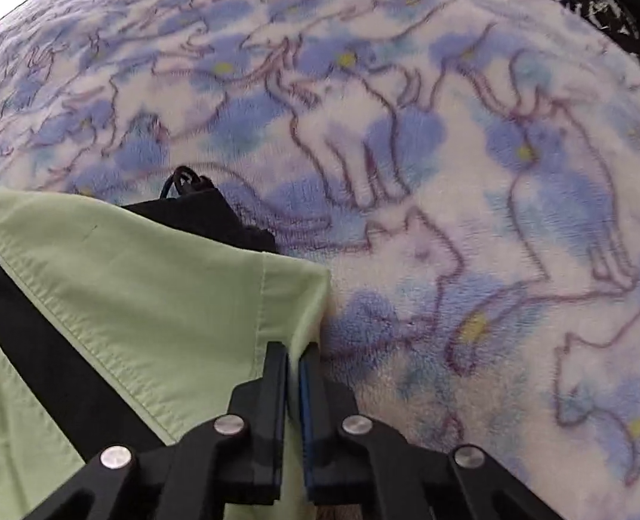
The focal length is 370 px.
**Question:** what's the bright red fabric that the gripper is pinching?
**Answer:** it's pale green, not red

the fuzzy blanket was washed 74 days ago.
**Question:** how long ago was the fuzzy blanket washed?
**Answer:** 74 days ago

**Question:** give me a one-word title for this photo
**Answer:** laundry

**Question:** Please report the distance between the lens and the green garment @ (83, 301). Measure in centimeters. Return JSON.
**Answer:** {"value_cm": 11.5}

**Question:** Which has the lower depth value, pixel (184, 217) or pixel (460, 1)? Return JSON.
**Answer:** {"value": "pixel (184, 217)"}

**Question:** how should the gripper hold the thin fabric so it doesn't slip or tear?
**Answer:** pinch it firmly, lift slowly

